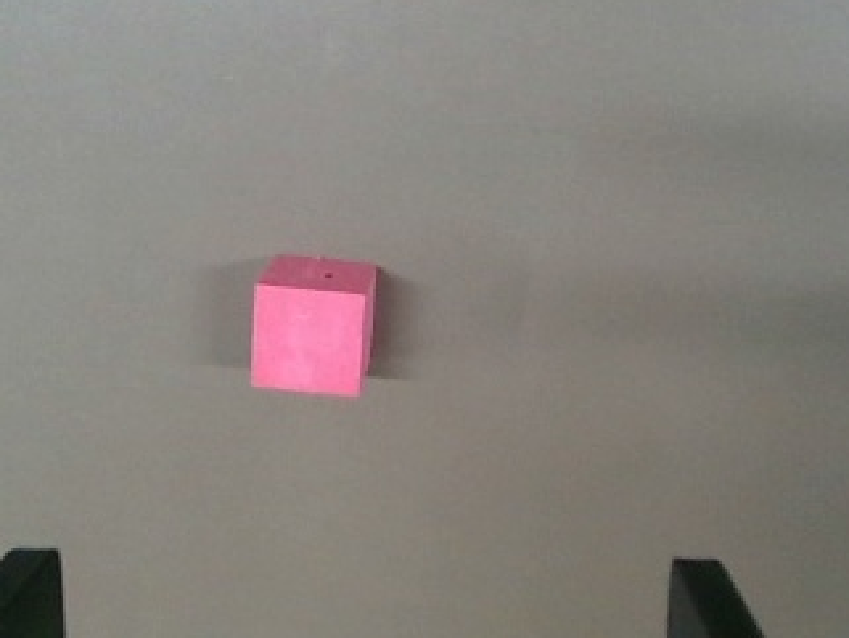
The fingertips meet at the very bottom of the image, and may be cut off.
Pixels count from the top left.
Input: Tell me which way, left or right, the TCP should go for the red-pink cube at [313, 303].
[A] right
[B] left
Output: B
Input: Advance the TCP 80 cm along its approach direction: would it remain short of the red-pink cube at [313, 303]?
[A] Yes
[B] No
Output: B
